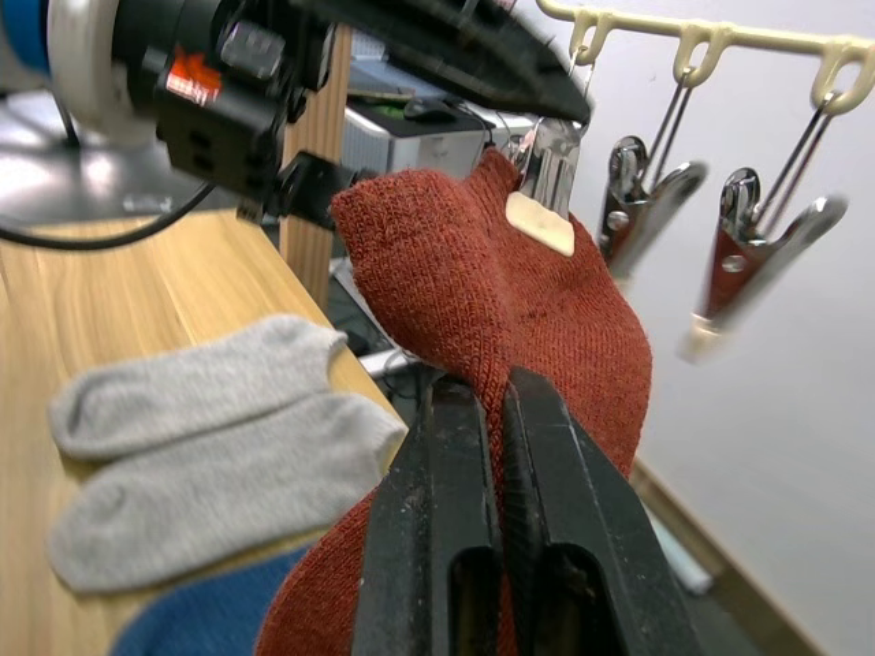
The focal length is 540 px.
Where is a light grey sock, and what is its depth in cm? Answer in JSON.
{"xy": [123, 409], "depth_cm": 31.9}
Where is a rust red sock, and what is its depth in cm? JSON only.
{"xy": [469, 294], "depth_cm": 9.2}
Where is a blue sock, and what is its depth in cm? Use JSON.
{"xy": [213, 615], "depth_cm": 23.9}
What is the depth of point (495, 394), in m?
0.087
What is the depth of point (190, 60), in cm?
13.8
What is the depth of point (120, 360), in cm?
36.1
